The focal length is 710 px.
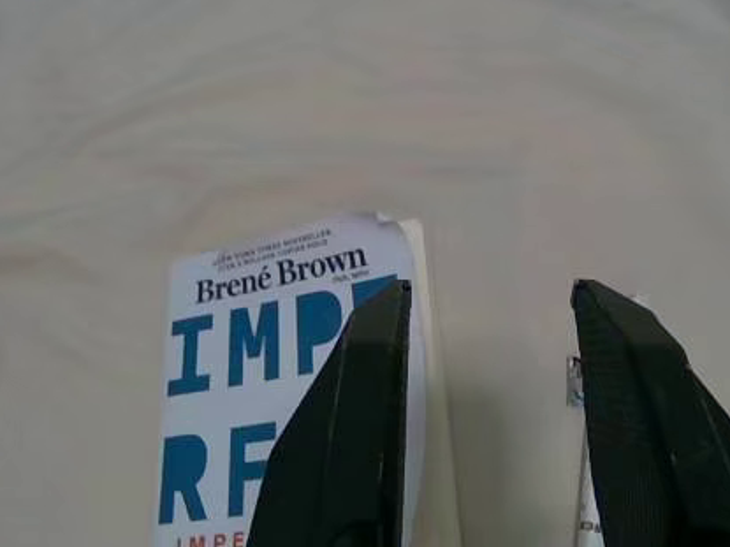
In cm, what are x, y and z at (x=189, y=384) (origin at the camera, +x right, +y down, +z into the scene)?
(-8.8, 5.6, 37.6)

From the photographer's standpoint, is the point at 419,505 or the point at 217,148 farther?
the point at 217,148

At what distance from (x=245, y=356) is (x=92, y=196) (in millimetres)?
157

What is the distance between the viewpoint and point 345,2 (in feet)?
1.496

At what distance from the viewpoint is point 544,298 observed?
1.144 ft

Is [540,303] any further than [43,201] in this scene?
No

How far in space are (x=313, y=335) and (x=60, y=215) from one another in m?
0.193

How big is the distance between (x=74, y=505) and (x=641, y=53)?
38.5cm

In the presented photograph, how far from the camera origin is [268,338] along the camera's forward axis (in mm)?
366

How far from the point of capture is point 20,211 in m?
0.454

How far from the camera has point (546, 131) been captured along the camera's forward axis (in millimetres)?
384

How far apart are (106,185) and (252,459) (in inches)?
7.91

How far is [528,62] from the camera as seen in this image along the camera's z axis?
1.326 ft

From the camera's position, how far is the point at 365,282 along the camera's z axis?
1.149 feet

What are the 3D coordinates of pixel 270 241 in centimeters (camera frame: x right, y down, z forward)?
(-4.9, -1.7, 38.4)

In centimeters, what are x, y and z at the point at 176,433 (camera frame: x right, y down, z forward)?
(-9.2, 7.8, 36.9)

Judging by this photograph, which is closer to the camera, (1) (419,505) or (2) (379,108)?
(1) (419,505)

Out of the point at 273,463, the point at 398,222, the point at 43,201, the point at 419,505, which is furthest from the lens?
the point at 43,201

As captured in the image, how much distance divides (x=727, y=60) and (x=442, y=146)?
6.50 inches

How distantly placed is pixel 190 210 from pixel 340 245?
0.360ft

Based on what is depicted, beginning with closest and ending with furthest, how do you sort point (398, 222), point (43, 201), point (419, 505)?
point (419, 505)
point (398, 222)
point (43, 201)

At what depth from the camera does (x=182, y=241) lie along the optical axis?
415mm

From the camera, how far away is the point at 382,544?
7.3 centimetres
